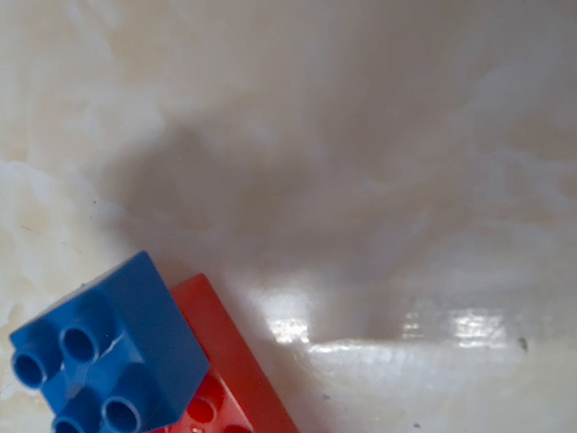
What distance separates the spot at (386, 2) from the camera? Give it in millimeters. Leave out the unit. 93
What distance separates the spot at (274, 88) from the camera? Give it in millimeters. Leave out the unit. 101
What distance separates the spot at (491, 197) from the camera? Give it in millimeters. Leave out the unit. 103
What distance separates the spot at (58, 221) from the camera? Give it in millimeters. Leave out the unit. 119
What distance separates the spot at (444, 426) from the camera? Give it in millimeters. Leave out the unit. 122
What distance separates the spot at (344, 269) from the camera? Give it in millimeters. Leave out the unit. 112
